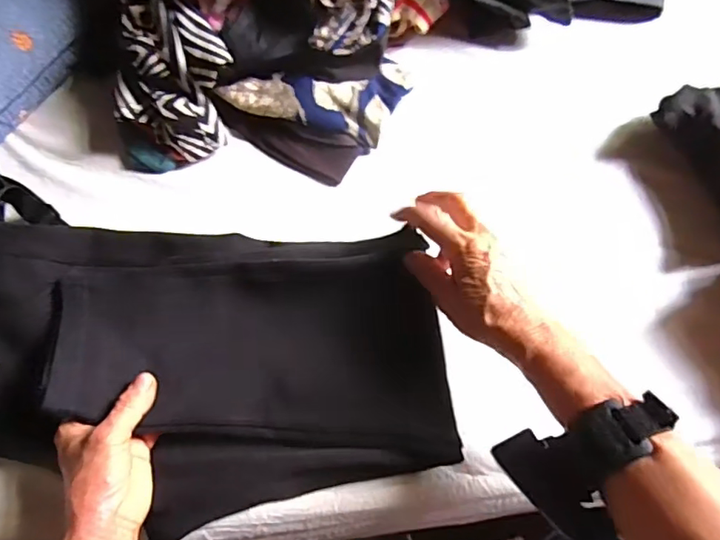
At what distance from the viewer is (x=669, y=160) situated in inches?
22.41

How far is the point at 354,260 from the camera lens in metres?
0.439

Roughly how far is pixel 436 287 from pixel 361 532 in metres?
0.202

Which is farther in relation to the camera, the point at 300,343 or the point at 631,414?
the point at 300,343

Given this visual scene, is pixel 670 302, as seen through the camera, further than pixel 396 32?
No

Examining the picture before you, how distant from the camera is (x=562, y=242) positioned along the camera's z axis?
55.1cm

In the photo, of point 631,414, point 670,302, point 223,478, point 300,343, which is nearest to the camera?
point 631,414

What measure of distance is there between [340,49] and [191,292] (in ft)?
0.942

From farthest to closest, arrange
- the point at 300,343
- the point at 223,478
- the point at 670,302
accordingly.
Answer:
1. the point at 670,302
2. the point at 300,343
3. the point at 223,478

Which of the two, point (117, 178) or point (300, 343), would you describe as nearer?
point (300, 343)

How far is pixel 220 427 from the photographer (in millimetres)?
413

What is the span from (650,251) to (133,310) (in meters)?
0.453

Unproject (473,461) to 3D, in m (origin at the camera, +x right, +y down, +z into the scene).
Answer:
(0.085, 0.148, 0.437)

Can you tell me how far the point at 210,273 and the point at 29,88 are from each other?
0.303m

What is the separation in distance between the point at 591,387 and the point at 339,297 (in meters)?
0.179

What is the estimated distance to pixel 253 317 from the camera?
42.6cm

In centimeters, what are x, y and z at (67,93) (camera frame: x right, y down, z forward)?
(-32.1, -19.4, 58.0)

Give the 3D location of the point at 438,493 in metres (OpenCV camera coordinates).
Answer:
(0.058, 0.172, 0.432)

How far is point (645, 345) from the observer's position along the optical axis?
1.630 feet

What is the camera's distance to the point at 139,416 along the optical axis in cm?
38.1

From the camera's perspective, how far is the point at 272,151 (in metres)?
0.555

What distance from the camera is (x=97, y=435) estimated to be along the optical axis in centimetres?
35.4

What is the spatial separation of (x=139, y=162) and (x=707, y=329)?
0.535 m
